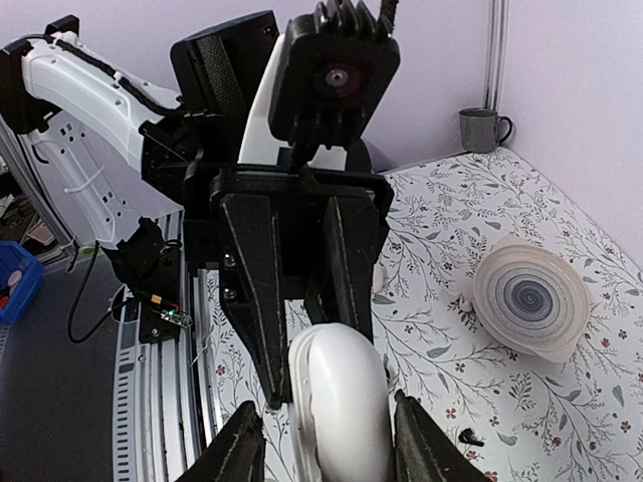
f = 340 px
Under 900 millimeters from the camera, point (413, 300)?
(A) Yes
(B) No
(A) Yes
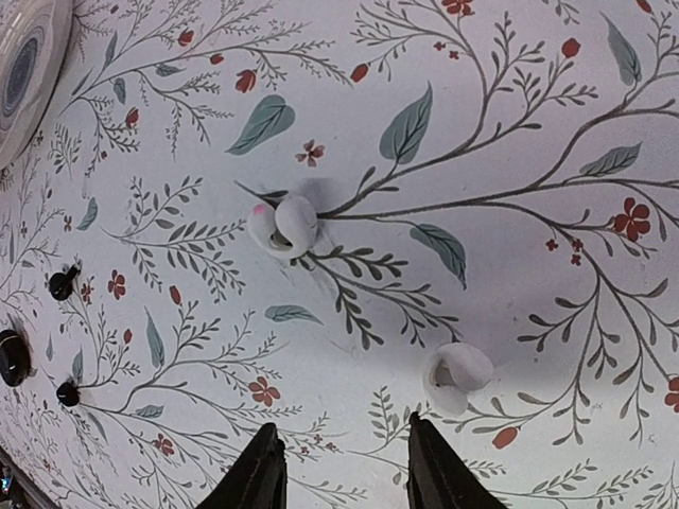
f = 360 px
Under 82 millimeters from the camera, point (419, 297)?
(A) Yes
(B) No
(B) No
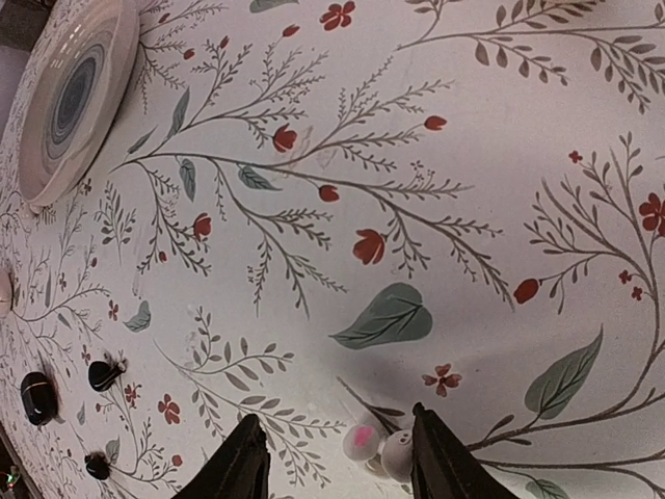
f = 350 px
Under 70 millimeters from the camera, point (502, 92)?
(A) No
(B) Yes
(A) No
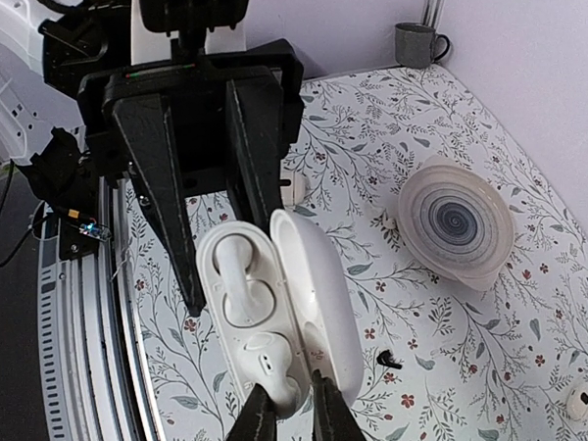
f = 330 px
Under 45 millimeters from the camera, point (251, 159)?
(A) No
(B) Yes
(A) No
